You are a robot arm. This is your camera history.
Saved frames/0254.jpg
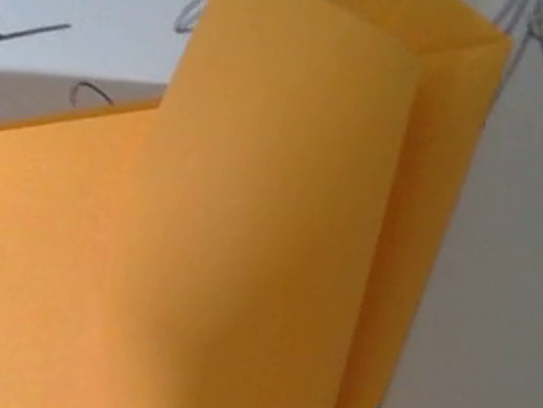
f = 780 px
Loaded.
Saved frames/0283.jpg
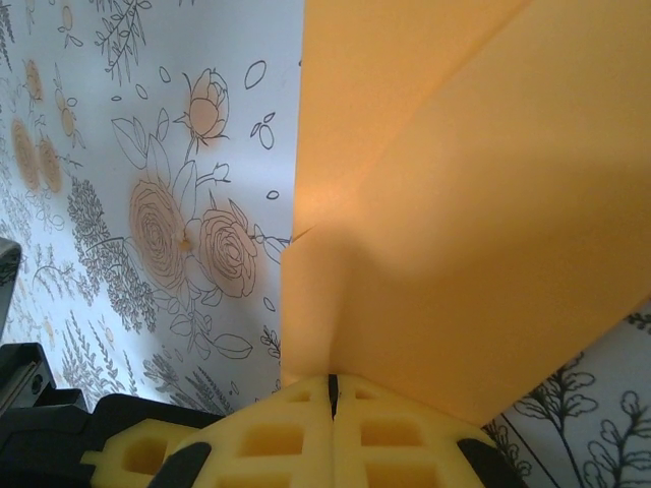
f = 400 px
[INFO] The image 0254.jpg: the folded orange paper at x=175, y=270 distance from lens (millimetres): 79
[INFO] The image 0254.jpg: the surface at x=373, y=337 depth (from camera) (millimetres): 77
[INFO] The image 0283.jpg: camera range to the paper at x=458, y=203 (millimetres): 63
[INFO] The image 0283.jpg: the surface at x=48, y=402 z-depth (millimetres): 134
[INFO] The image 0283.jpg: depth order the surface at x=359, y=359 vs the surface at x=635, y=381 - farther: surface at x=359, y=359
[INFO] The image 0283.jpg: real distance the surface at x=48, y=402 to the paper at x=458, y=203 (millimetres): 149
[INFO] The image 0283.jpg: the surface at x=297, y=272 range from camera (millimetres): 91
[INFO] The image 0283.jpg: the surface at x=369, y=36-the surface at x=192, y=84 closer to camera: surface at x=369, y=36
